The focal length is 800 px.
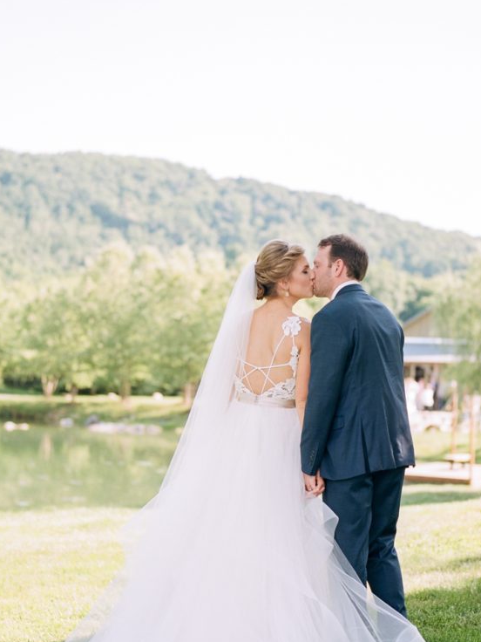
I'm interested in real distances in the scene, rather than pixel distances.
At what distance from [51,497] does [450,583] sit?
12.0 m

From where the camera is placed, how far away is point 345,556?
13.2 feet

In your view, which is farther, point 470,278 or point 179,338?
point 179,338

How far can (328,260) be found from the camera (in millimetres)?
4288

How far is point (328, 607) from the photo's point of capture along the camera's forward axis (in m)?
3.84

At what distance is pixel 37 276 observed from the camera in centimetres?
7851

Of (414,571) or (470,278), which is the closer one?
(414,571)

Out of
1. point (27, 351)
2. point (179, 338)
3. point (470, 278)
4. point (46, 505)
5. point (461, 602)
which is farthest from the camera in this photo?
point (27, 351)

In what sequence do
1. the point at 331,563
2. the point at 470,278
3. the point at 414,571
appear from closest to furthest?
the point at 331,563
the point at 414,571
the point at 470,278

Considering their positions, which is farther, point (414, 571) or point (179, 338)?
point (179, 338)

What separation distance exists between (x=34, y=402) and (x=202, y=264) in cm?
1131

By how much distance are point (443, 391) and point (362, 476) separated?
132 ft

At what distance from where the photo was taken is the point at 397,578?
424 cm

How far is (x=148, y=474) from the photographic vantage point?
20580 millimetres

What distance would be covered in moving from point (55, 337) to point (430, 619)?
39804 millimetres

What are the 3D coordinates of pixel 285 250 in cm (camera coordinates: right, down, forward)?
(24, -38, 438)

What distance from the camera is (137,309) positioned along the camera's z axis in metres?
40.4

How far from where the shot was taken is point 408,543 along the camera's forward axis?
7768 millimetres

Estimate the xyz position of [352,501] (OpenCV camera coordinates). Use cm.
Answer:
(56, 91, 403)

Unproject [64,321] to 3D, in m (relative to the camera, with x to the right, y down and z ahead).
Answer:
(-9.46, 0.03, 43.20)

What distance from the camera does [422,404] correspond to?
3337 cm

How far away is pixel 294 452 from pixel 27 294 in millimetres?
50539

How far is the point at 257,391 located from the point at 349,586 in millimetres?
1125
